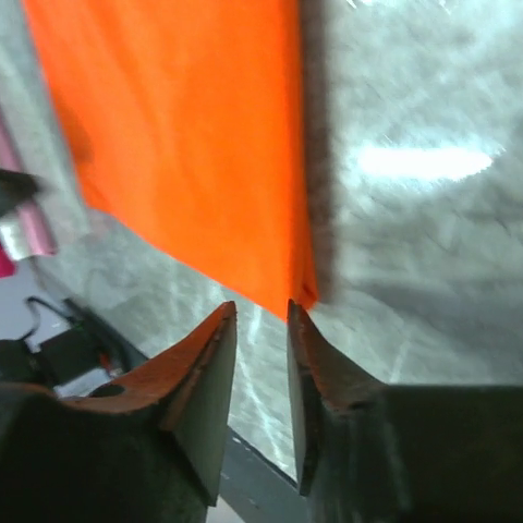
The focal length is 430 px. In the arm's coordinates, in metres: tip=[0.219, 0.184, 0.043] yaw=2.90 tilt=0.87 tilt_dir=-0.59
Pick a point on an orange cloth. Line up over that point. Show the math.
Orange cloth: pixel (175, 95)
Where the gripper would land: (326, 273)
Offset right in the picture ≈ -0.076 m
Offset up in the picture ≈ 0.055 m
Picture right, in the arm's axes = (cos(yaw), sin(yaw)) = (cos(2.90), sin(2.90)) = (-0.971, 0.239)
Picture up, in the arm's axes = (-sin(yaw), cos(yaw)) = (-0.239, -0.971)
Move = offset right · picture right + offset up · picture up = -0.076 · (-0.971, 0.239) + 0.055 · (-0.239, -0.971) = (0.061, -0.072) m
Goal = tip + move = (0.219, 0.184) + (0.061, -0.072) = (0.280, 0.112) m
Length of the move = √(0.061² + (-0.072)²) = 0.094 m
Already lined up (within 0.02 m)? 0.094 ≥ 0.02, so no
